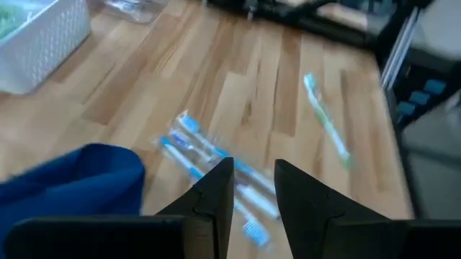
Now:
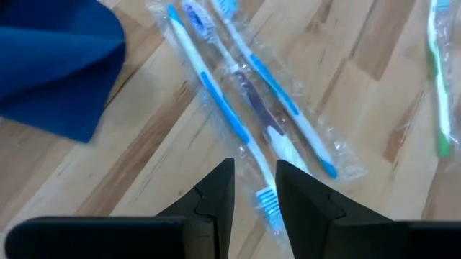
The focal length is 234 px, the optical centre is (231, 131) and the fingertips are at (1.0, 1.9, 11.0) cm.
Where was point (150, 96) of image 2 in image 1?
[164, 190]
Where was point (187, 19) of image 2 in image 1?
[174, 141]
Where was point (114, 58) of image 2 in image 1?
[141, 177]
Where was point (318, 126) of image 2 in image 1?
[268, 174]
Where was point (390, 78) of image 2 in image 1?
[300, 133]
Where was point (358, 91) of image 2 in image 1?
[284, 147]
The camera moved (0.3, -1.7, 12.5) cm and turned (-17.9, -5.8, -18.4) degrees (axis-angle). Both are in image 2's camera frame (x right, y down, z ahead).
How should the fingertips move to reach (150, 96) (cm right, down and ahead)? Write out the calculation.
Same point in image 1: (164, 190)
Lens distortion: small
Without the rotation = (164, 190) rotated by (17.9, 5.8, 18.4) degrees = (187, 97)
Shift in x = 187 - 150 = 37 px
Pixels from centre = 187 - 231 = -44 px
Depth = (focal length * move right - pixels from centre * move ahead) / shift = (234 * 0.3 - (-44) * 12.5) / 37 = (70.2 - (-550)) / 37 = 620.2 / 37 = 16.8 cm
Right of the camera = (x - centre x) * depth / focal length = (150 - 231) * 16.8 / 234 = -5.8 cm
Down from the camera = (y - centre y) * depth / focal length = (96 - 131) * 16.8 / 234 = -2.5 cm
From the fingertips = (right, down, depth) - fingertips = (-5.8, -2.5, 16.8) - (1.0, 1.9, 11.0) = (-6.8, -4.4, 5.8) cm
Would closing now pinch that exact spot? no
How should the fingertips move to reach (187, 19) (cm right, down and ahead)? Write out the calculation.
Same point in image 1: (174, 141)
Lens distortion: small
Without the rotation = (174, 141) rotated by (17.9, 5.8, 18.4) degrees = (208, 52)
Shift in y = 52 - 19 = 33 px
Pixels from centre = 52 - 131 = -79 px
Depth = (focal length * move down - pixels from centre * move ahead) / shift = (234 * (-1.7) - (-79) * 12.5) / 33 = (-397.8 - (-987.5)) / 33 = 589.7 / 33 = 17.9 cm
Right of the camera = (x - centre x) * depth / focal length = (187 - 231) * 17.9 / 234 = -3.4 cm
Down from the camera = (y - centre y) * depth / focal length = (19 - 131) * 17.9 / 234 = -8.6 cm
From the fingertips = (right, down, depth) - fingertips = (-3.4, -8.6, 17.9) - (1.0, 1.9, 11.0) = (-4.4, -10.5, 6.9) cm
Would closing now pinch that exact spot? no
